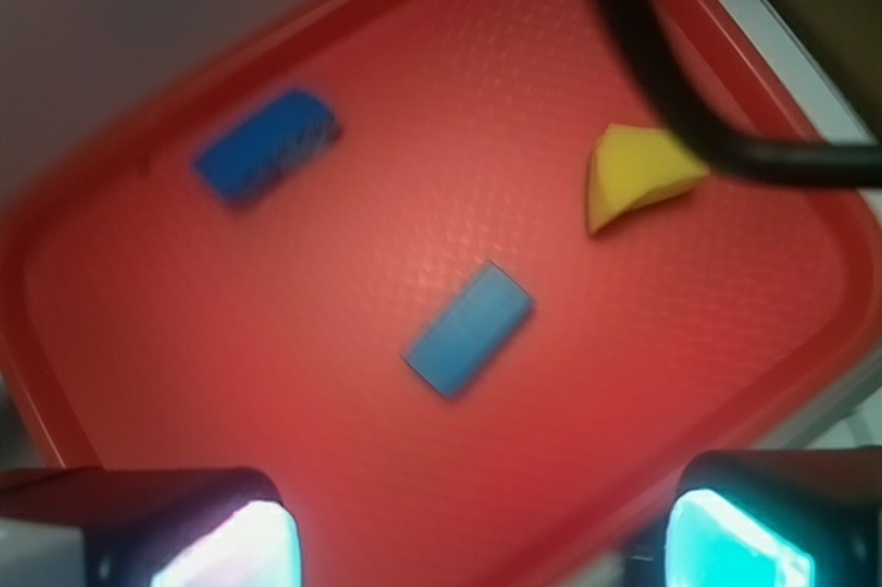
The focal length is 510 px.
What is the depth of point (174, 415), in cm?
25.0
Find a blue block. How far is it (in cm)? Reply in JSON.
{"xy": [466, 331], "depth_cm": 23.5}
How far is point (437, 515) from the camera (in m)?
0.244
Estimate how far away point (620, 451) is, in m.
0.247
